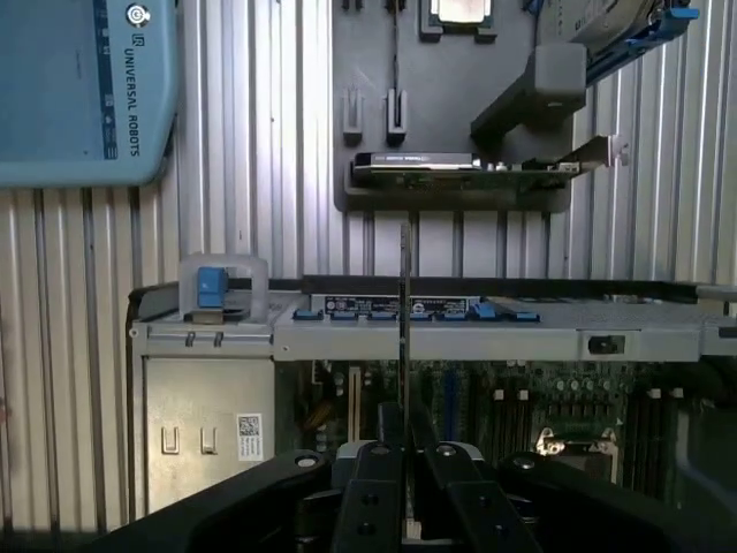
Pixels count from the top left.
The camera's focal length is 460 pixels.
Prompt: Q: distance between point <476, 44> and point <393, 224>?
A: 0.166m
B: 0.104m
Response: A

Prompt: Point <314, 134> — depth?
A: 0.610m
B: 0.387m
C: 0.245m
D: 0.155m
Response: B

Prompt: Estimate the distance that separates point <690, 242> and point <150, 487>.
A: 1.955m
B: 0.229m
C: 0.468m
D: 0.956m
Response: C

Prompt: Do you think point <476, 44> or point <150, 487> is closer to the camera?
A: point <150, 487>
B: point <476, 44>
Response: A

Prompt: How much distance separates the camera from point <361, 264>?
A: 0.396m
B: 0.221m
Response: A

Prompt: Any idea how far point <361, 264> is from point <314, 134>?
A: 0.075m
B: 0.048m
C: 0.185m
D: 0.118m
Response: D

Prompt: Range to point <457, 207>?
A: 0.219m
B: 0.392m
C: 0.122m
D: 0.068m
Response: B

